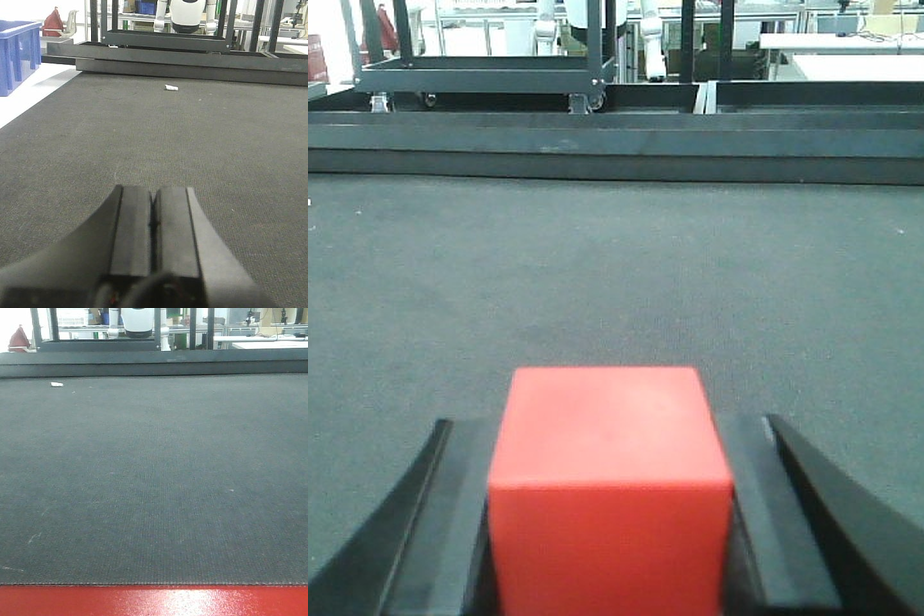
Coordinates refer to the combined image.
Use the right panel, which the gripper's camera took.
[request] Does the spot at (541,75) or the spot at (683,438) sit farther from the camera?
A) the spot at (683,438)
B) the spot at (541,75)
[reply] B
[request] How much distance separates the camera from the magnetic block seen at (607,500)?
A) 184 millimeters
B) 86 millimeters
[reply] B
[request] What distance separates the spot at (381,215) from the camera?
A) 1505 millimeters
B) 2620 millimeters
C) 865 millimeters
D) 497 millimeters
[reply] C
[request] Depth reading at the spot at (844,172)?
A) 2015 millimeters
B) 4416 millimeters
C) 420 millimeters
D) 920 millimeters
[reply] D
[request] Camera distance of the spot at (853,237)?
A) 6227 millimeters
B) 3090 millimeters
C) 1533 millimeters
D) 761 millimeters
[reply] D
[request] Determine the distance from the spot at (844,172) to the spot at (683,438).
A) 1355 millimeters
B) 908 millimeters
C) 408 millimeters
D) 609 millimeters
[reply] B
